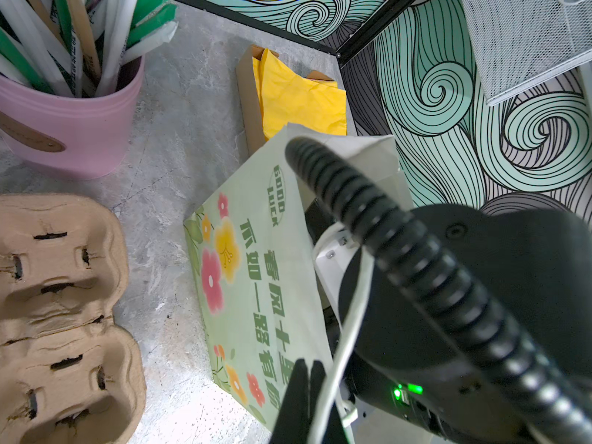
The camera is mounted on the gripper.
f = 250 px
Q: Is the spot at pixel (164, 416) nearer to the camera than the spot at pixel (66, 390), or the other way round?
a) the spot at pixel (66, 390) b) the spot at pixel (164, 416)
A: a)
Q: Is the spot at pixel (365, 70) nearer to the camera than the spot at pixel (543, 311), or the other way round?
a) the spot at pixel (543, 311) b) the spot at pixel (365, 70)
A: a)
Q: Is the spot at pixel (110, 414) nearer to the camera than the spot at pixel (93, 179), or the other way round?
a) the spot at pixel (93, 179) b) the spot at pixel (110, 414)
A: b)
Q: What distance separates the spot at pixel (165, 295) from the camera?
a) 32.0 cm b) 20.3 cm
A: a)
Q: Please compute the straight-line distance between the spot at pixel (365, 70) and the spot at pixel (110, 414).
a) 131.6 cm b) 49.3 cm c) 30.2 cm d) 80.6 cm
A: d)
